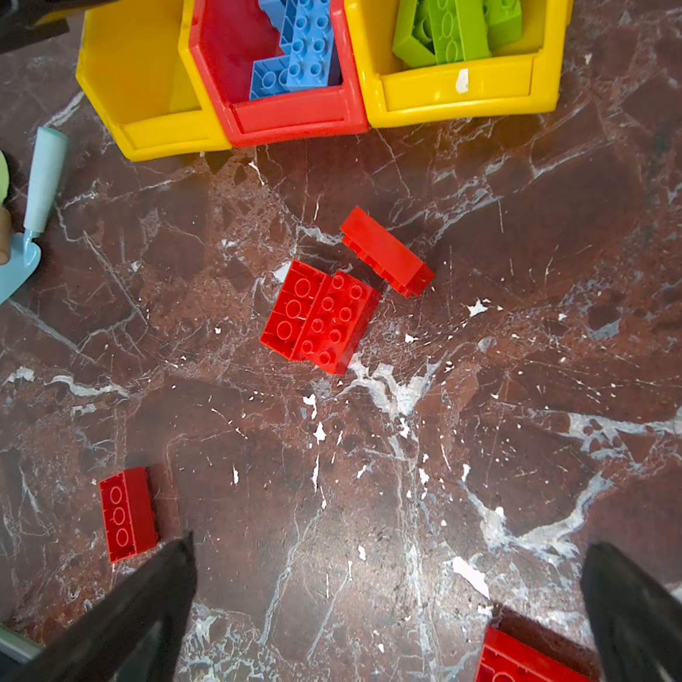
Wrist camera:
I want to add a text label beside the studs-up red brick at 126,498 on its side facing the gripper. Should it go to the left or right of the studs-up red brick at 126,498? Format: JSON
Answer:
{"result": "right"}
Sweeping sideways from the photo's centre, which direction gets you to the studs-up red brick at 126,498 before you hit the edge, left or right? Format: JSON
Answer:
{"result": "left"}
